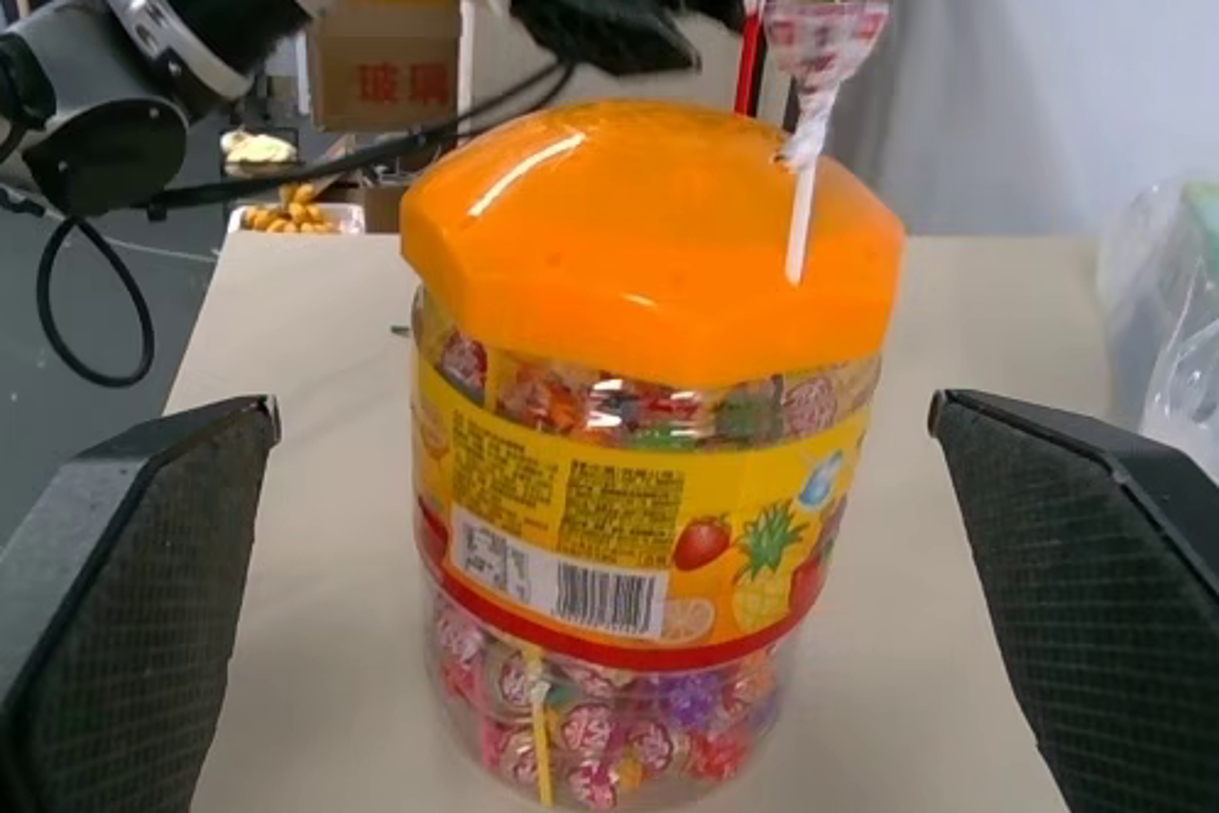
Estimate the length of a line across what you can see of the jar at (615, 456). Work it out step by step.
Real span ~ 11.7 cm
Endpoints: (414, 456), (860, 456)
Apparent span = 860 - 414 = 446 px
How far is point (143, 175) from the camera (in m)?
0.389
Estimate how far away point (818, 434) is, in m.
0.233
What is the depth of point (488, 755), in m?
0.295
